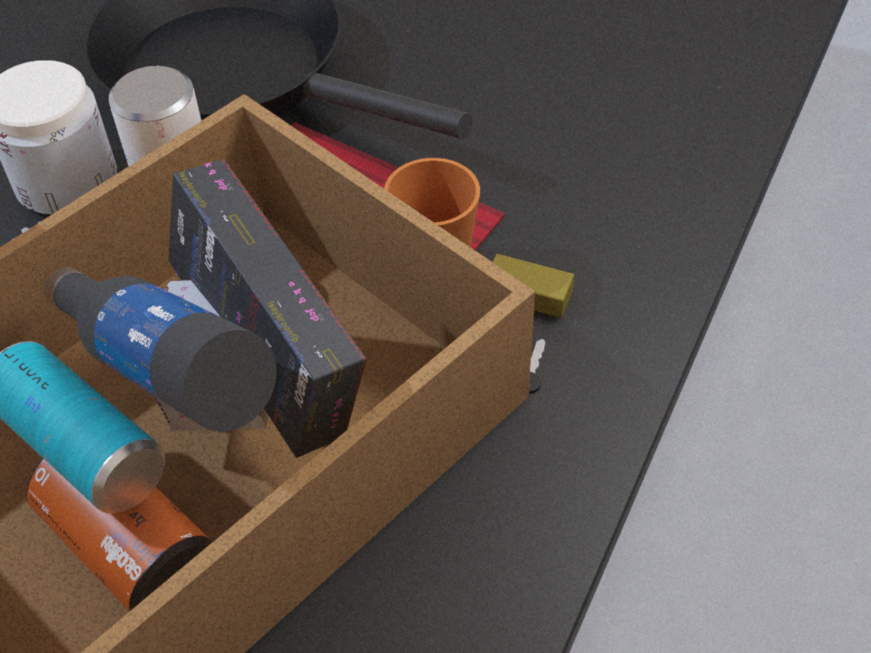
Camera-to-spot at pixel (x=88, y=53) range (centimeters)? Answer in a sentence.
The camera is 108.2 centimetres from the spot at pixel (x=88, y=53).
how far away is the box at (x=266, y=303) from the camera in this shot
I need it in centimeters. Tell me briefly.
72.3 centimetres.
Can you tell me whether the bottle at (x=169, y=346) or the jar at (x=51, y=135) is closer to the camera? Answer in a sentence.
That would be the bottle.
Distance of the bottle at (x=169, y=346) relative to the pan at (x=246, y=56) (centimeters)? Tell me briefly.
Roughly 54.7 centimetres.
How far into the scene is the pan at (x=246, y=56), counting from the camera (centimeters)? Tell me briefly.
About 113.5 centimetres.
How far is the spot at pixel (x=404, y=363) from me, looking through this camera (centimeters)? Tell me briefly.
Looks like 89.2 centimetres.
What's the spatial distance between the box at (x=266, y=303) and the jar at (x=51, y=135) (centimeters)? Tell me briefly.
Looks like 33.2 centimetres.
